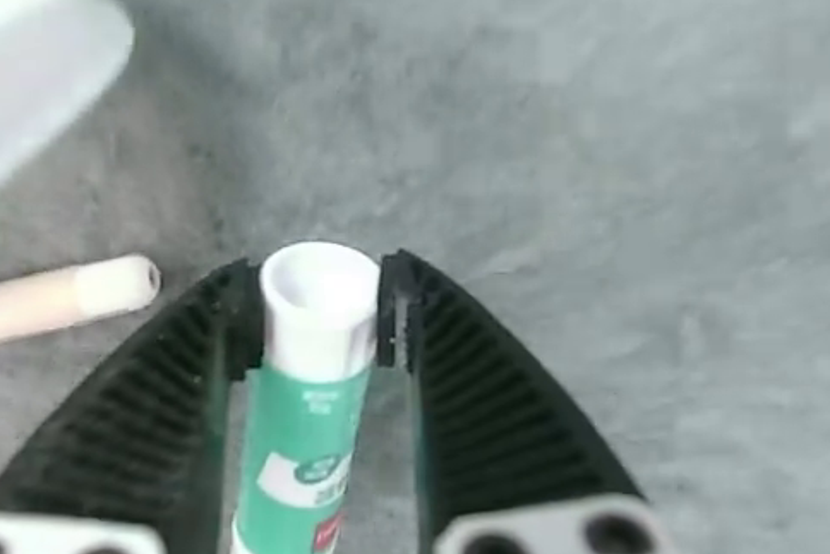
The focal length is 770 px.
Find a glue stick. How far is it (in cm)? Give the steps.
Location: (311, 441)
Endpoints: (245, 418), (357, 433)
Apparent size = sqrt((357 - 245)**2 + (433 - 418)**2) = 113 px
Actual size ~ 2.0 cm
Distance from the camera = focal length * actual size / apparent size = 770 * 2.0 / 113 = 13.6 cm
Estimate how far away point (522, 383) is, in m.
0.102
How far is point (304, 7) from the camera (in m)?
0.148
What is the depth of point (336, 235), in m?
0.162
